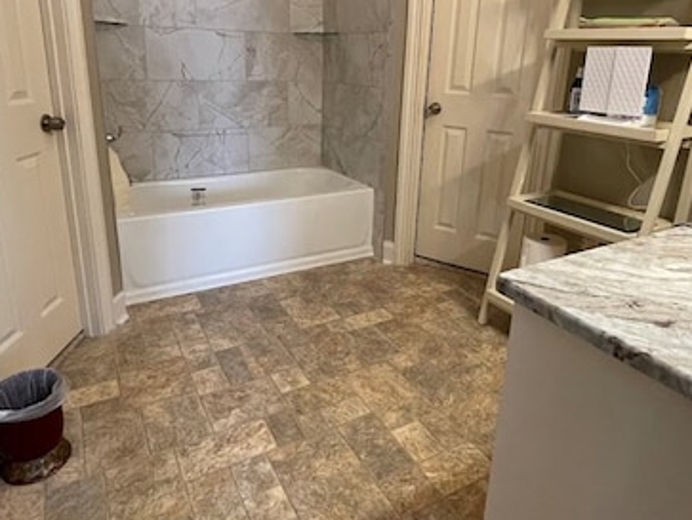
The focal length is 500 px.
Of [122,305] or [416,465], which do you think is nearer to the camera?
[416,465]

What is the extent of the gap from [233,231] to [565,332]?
77.2 inches

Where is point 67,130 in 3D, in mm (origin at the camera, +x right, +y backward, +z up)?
(-973, -1697, 463)

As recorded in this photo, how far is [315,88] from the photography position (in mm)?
3118

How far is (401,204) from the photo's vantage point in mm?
2632

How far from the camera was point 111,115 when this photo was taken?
104 inches

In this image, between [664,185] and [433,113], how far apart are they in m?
1.16

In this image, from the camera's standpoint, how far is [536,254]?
200 centimetres

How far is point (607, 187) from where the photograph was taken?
2.02 meters

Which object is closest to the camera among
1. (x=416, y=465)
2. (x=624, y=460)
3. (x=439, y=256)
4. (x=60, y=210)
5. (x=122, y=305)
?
(x=624, y=460)

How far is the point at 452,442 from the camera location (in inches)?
62.5

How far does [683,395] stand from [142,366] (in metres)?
1.74

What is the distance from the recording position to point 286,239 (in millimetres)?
2585

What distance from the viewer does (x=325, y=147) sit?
323 centimetres

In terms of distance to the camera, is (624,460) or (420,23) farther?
(420,23)

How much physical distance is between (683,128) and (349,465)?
1.42 metres

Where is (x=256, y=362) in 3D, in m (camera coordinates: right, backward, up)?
(-0.33, -1.92, -0.36)

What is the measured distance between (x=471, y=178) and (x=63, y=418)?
195cm

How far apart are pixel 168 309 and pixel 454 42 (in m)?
1.82

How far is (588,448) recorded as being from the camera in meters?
0.68

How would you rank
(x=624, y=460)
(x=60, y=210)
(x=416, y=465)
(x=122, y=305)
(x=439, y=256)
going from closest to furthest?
(x=624, y=460), (x=416, y=465), (x=60, y=210), (x=122, y=305), (x=439, y=256)

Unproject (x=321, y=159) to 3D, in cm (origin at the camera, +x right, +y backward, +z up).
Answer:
(-17, -329, 70)

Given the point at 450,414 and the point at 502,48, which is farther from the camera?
the point at 502,48
